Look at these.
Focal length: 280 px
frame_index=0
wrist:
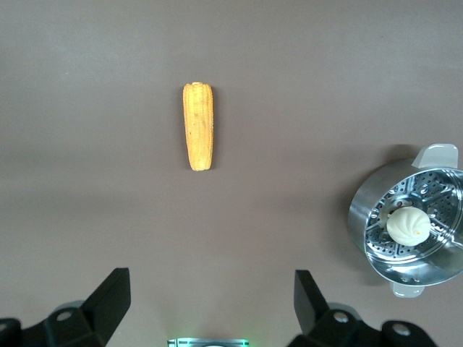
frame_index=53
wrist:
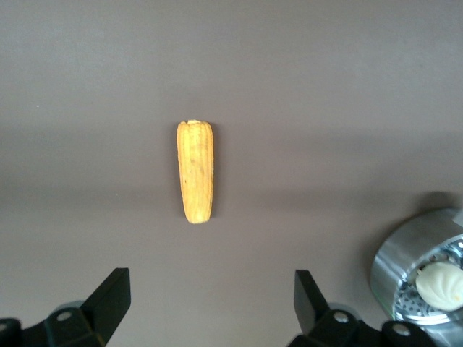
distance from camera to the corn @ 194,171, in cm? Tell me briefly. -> Roughly 39.4cm from the viewpoint.
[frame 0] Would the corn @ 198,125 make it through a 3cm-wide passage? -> no
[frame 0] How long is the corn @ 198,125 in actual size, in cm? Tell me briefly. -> It's about 15.4cm long.
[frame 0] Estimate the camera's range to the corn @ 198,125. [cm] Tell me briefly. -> Estimated at 48.2cm.
